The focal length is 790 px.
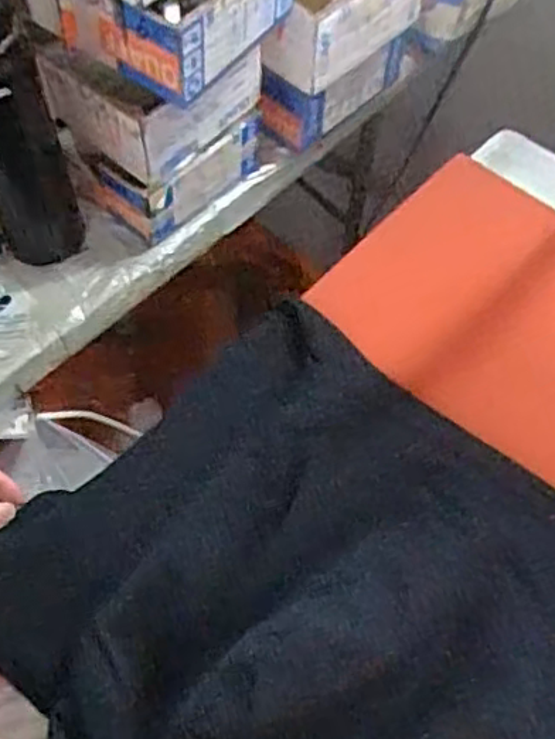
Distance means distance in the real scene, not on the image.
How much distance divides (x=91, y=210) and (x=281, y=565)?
19.95 inches

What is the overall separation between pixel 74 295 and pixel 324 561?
44.8 cm

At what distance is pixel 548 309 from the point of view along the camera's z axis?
2.112ft

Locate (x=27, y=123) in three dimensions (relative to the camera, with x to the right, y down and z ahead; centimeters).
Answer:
(-22.7, -21.7, 73.8)

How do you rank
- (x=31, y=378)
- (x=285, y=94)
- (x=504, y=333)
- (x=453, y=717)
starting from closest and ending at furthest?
(x=453, y=717) < (x=504, y=333) < (x=31, y=378) < (x=285, y=94)

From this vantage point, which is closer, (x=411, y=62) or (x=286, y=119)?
(x=286, y=119)

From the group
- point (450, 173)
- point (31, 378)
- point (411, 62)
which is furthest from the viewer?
point (411, 62)

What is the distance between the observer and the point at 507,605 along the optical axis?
0.479 meters

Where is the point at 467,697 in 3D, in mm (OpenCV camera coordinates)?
(112, 193, 446)

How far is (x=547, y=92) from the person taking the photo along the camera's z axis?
3.915 feet

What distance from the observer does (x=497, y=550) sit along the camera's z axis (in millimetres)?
494

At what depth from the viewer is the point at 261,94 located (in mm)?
857

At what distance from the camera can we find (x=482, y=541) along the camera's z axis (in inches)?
19.46

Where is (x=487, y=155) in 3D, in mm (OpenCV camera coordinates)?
(182, -182, 740)

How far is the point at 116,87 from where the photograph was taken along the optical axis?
2.431ft

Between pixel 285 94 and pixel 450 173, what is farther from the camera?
pixel 285 94

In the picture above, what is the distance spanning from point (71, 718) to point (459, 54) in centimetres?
88.4

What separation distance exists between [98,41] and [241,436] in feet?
1.339

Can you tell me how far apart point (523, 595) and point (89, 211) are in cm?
59.0

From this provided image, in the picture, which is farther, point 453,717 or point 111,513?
point 111,513

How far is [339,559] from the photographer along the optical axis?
47.2 centimetres

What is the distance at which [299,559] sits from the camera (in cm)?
47.9

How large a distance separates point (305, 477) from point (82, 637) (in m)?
0.179
